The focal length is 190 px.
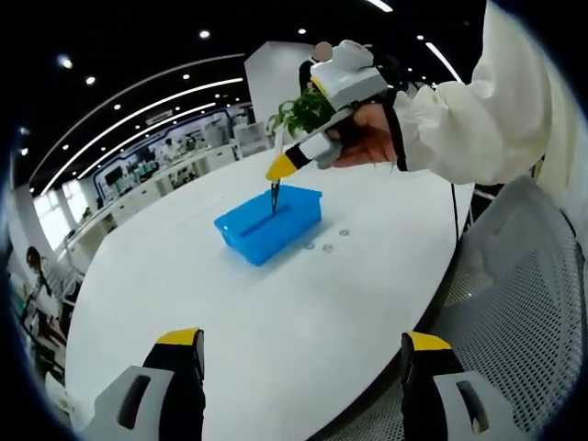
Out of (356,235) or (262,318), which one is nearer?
(262,318)

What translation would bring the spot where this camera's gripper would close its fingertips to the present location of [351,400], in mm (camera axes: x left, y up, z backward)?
(-36, -82, -8)

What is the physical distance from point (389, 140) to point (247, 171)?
0.714m

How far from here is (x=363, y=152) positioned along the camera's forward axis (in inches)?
8.25

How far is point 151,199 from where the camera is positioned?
1.875 m

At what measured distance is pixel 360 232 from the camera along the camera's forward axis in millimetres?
312

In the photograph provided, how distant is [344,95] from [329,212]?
244 mm

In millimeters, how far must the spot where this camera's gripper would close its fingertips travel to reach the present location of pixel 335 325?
87

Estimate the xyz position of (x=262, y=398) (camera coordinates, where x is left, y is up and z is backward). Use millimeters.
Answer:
(41, -149, -134)

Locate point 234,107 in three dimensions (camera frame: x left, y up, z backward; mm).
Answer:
(2038, 3766, -4345)

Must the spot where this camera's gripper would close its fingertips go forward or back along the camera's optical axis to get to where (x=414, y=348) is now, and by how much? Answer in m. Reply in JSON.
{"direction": "back", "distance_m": 0.040}

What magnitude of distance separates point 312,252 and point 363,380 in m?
0.194

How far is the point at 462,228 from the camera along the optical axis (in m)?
0.271

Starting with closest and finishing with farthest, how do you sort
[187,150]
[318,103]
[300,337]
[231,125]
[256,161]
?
[300,337] < [318,103] < [256,161] < [187,150] < [231,125]

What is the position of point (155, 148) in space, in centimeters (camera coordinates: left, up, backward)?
(408.2, 248.0, -365.5)

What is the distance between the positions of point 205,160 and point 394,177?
2557 millimetres

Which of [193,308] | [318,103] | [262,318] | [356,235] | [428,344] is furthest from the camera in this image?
[318,103]

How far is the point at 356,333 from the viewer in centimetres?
17.9

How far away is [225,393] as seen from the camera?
5.39 inches

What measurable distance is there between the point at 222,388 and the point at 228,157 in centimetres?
274.6

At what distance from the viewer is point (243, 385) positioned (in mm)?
145

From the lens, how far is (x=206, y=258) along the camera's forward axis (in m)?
0.323

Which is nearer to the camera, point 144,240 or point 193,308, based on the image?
point 193,308

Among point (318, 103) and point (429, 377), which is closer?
point (429, 377)

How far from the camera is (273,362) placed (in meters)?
0.165

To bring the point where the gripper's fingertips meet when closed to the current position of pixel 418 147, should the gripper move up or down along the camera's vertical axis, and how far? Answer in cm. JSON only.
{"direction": "up", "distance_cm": 15.0}

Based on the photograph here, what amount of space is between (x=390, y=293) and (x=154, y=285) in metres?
0.397
